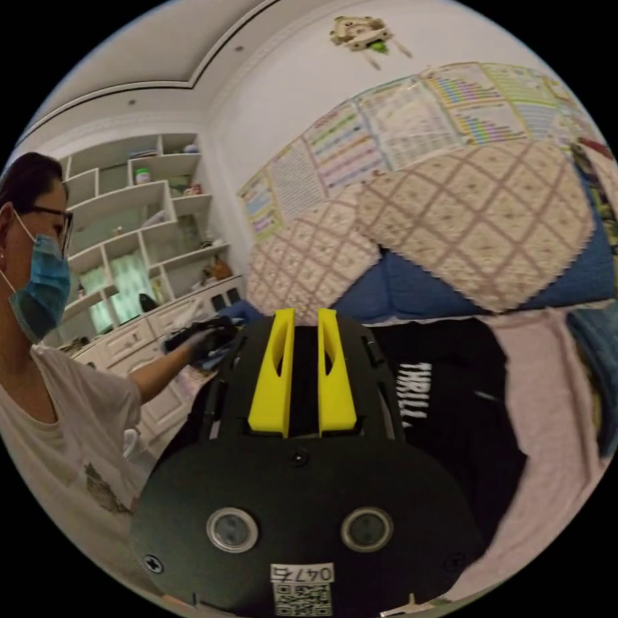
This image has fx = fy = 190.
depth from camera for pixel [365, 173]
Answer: 1048 mm
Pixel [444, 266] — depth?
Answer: 560 mm
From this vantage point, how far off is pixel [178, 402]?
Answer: 1428 mm
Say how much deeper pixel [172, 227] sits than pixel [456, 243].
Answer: 1065 mm
